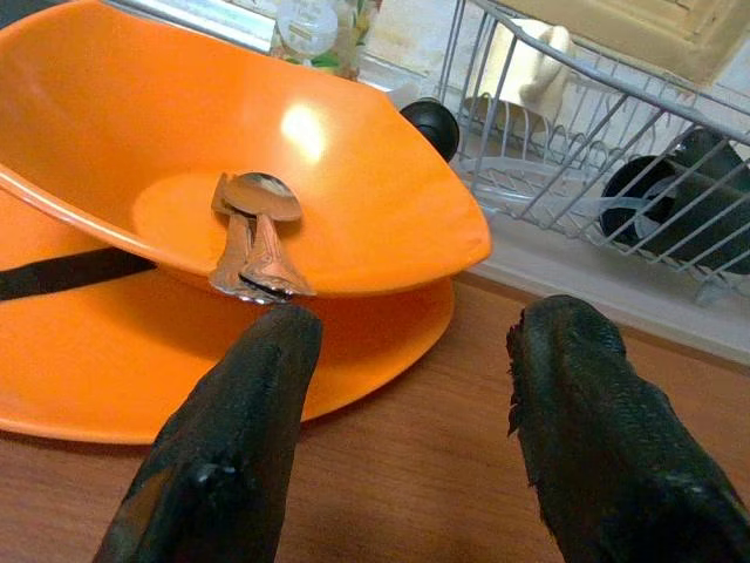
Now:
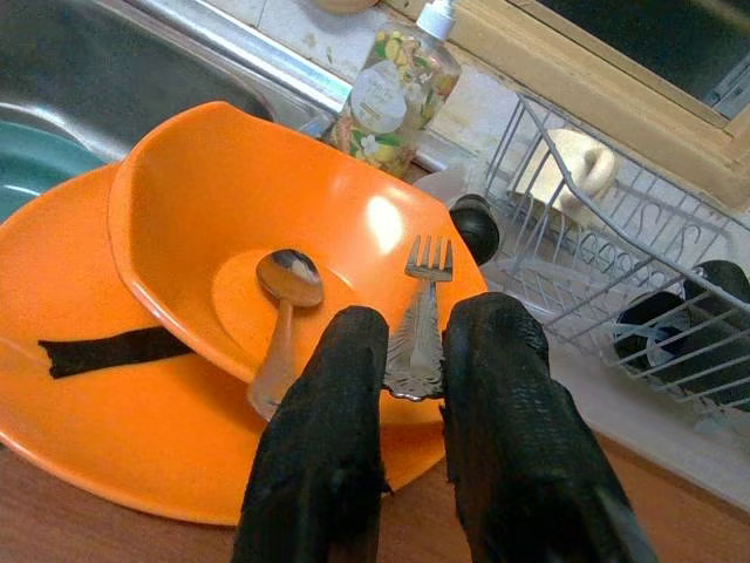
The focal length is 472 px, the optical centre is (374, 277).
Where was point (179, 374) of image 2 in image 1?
[105, 297]
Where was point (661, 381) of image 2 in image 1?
[653, 254]
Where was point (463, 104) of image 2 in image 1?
[404, 21]
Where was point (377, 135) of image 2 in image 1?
[313, 58]
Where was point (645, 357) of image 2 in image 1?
[631, 230]
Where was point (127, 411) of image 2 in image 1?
[38, 337]
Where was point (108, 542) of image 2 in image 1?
[30, 480]
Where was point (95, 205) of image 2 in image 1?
out of view
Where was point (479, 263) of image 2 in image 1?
[444, 156]
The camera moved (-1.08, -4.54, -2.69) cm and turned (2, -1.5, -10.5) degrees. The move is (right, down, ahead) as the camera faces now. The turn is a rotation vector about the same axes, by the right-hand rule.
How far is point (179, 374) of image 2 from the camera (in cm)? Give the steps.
Match in image 1: (105, 297)
Lens distortion: small
Without the rotation = (105, 297) rotated by (-2, 1.5, 10.5) degrees = (120, 265)
Disparity in y = 265 - 374 = -109 px
Pixels from centre = 265 - 277 = -12 px
Depth = (focal length × move down - pixels from centre × move ahead) / disparity = (472 × (-4.54) - (-12) × (-2.69)) / (-109) = (-2142.88 - 32.28) / (-109) = -2175.16 / (-109) = 20.0 cm
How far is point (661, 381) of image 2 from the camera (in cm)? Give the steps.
Match in image 1: (653, 254)
Lens distortion: small
Without the rotation = (653, 254) rotated by (-2, 1.5, 10.5) degrees = (668, 323)
Disparity in y = 323 - 381 = -58 px
Pixels from centre = 323 - 277 = 46 px
Depth = (focal length × move down - pixels from centre × move ahead) / disparity = (472 × (-4.54) - 46 × (-2.69)) / (-58) = (-2142.88 - (-123.74)) / (-58) = -2019.14 / (-58) = 34.8 cm
